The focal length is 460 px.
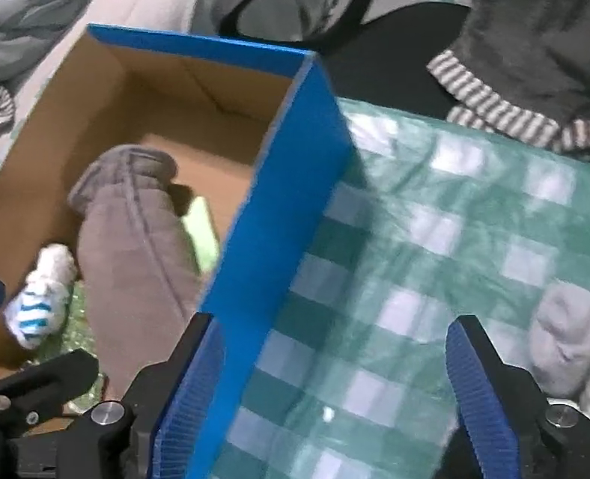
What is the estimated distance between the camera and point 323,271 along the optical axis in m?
0.324

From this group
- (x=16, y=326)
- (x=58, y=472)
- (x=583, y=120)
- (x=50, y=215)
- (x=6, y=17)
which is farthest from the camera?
(x=6, y=17)

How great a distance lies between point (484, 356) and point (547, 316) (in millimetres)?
171

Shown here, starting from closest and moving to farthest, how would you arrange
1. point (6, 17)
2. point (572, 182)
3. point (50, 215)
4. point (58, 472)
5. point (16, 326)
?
point (58, 472) → point (572, 182) → point (16, 326) → point (50, 215) → point (6, 17)

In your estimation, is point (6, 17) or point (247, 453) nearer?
point (247, 453)

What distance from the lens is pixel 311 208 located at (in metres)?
0.314

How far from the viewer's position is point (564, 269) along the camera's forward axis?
0.269 metres

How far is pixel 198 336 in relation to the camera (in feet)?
0.364

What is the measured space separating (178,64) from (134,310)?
7.26 inches

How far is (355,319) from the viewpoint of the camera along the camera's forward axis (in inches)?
12.07

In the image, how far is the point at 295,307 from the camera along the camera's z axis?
0.323m

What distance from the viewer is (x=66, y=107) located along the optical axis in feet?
1.148

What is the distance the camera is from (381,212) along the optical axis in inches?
12.69

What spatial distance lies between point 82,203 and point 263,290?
0.170 meters

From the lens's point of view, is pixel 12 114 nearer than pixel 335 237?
No

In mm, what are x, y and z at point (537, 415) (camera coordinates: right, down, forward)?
(47, 36, 78)

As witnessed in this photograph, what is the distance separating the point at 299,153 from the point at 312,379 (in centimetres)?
14.9

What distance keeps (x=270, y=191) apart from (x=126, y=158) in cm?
14.4

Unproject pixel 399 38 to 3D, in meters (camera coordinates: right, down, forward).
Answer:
(0.152, -0.297, 0.626)

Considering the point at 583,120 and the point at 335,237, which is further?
the point at 583,120

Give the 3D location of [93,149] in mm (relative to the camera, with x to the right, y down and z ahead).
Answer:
(-187, -80, 392)

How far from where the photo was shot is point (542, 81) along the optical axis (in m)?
0.503

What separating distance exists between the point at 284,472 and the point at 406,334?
12.7cm
